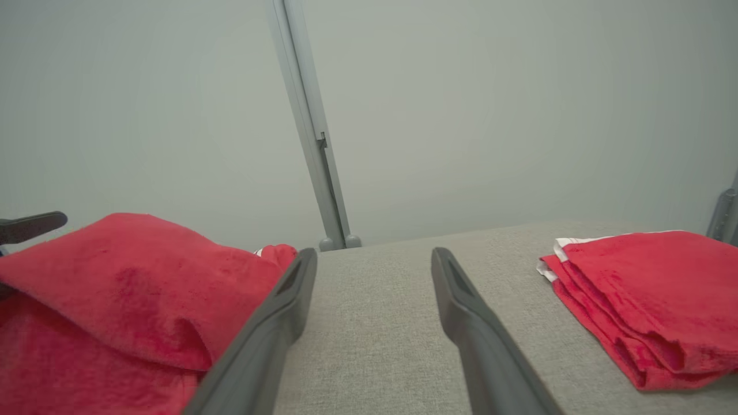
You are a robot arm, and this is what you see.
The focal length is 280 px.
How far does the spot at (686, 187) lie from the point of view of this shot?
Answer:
around 662 millimeters
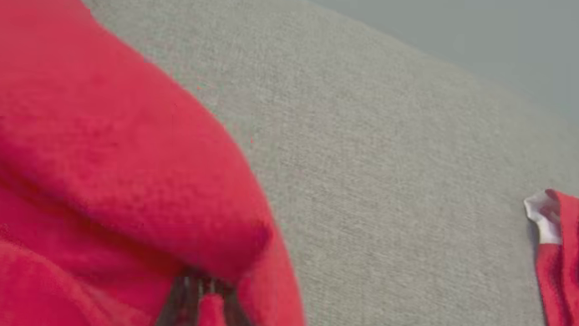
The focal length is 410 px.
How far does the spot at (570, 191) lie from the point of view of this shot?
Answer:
around 287 millimeters
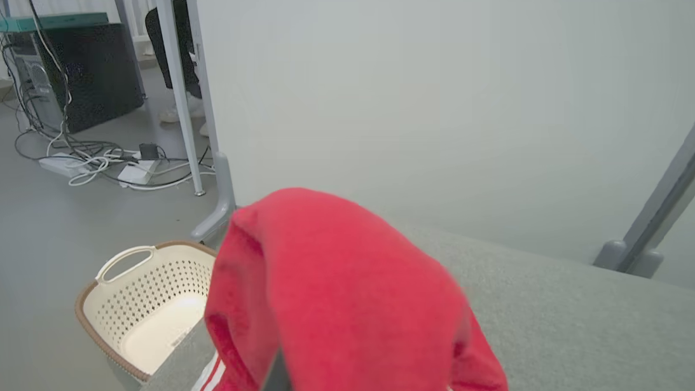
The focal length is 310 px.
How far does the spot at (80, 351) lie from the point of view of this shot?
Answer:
around 638 millimeters
